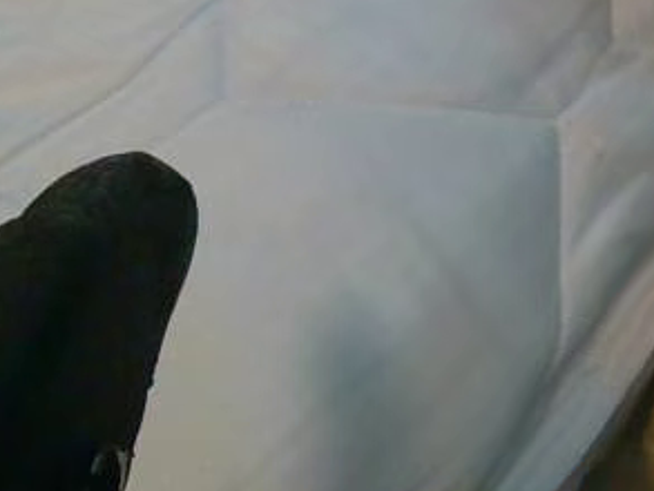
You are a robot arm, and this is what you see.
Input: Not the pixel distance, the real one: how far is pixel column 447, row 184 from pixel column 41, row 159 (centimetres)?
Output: 10 centimetres
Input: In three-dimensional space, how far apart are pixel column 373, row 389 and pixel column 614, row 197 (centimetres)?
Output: 9 centimetres
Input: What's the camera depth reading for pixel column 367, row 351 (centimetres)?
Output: 22 centimetres
